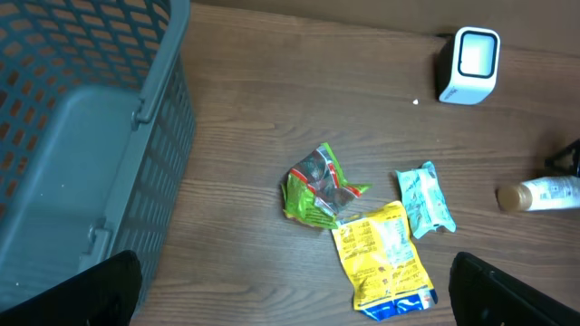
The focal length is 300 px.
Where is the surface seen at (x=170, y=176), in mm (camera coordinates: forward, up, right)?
(399, -17, -164)

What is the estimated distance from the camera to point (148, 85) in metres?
0.25

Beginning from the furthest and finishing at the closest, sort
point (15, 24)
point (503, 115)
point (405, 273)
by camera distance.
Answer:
point (503, 115)
point (405, 273)
point (15, 24)

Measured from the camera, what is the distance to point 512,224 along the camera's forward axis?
1.767 ft

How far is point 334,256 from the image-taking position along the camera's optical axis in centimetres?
49.5

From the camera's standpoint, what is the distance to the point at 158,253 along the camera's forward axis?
1.419 ft

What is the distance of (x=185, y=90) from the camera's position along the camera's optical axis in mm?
376

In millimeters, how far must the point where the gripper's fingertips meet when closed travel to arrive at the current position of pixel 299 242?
413

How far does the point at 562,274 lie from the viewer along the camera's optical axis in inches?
20.47

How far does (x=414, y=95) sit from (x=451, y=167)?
0.16 meters

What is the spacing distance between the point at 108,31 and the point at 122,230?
28.4cm

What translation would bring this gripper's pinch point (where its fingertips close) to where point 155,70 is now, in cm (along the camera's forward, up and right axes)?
(16.0, 11.5, -11.8)

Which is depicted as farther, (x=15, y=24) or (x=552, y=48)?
(x=552, y=48)

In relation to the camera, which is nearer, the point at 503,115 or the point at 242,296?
the point at 242,296

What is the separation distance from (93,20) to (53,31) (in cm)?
5.9

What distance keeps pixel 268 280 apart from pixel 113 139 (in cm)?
35.0

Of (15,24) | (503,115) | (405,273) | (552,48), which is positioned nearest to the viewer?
(15,24)

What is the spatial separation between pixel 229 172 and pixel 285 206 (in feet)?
0.38

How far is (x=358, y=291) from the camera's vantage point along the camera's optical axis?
47.4 centimetres

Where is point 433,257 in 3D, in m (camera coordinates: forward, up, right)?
(0.509, -0.163, 0.247)

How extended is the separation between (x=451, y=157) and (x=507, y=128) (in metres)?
0.15

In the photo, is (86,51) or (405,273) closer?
(86,51)

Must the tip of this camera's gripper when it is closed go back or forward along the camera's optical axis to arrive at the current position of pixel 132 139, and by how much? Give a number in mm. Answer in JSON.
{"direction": "forward", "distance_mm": 152}

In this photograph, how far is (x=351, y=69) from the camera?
0.60 metres

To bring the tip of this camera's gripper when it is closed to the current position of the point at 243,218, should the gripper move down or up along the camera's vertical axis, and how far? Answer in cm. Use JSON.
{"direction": "down", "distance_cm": 5.9}

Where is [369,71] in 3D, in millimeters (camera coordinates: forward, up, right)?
(605, 189, 160)

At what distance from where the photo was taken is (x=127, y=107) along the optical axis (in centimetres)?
51.3
